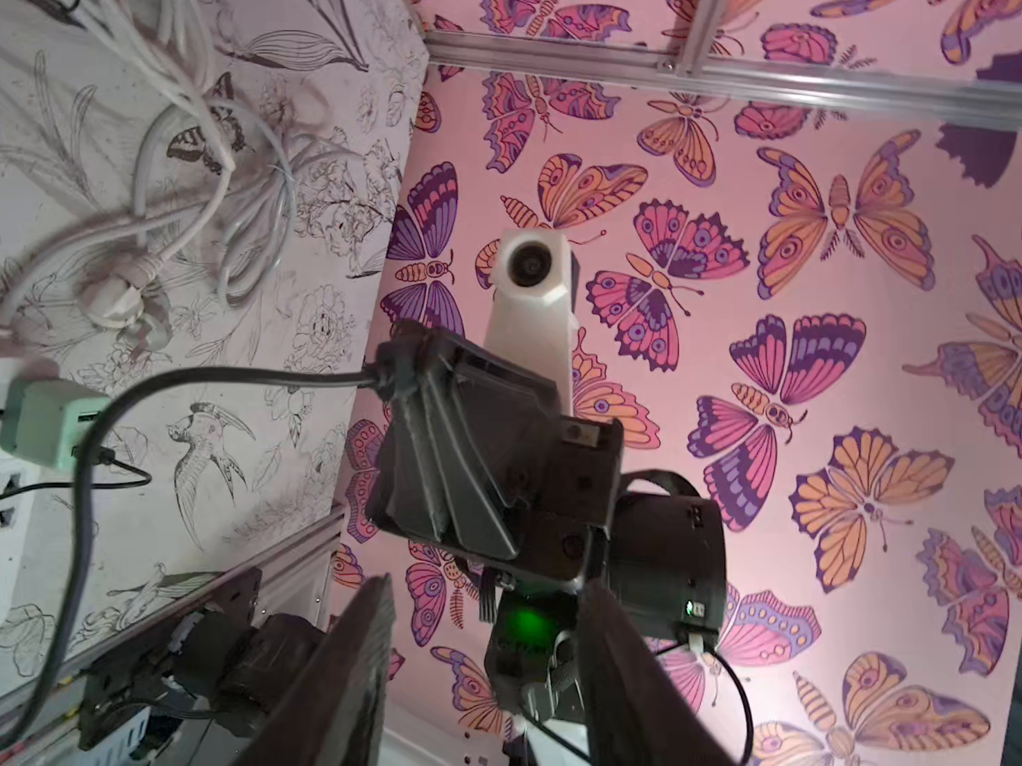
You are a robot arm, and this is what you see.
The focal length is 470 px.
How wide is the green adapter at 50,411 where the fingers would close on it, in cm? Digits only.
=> 4.9
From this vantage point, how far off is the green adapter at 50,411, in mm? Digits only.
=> 253
